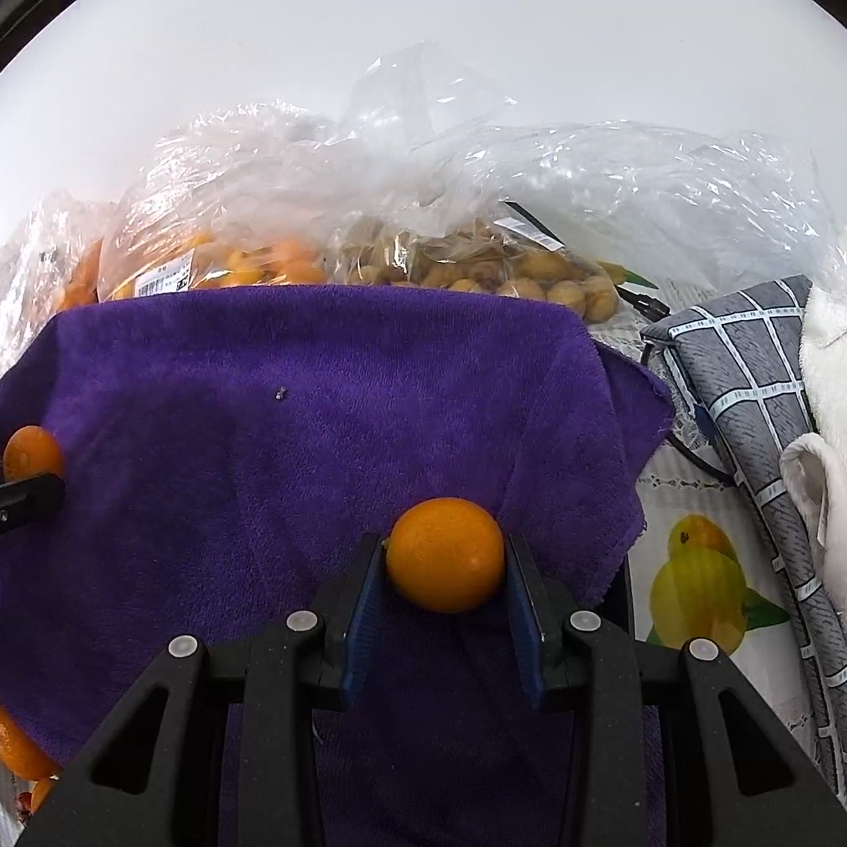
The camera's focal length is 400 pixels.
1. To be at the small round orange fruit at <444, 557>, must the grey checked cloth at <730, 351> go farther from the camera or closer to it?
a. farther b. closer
b
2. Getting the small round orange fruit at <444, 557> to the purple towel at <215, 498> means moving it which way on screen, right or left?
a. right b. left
b
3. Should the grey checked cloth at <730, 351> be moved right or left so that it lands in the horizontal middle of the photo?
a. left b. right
a
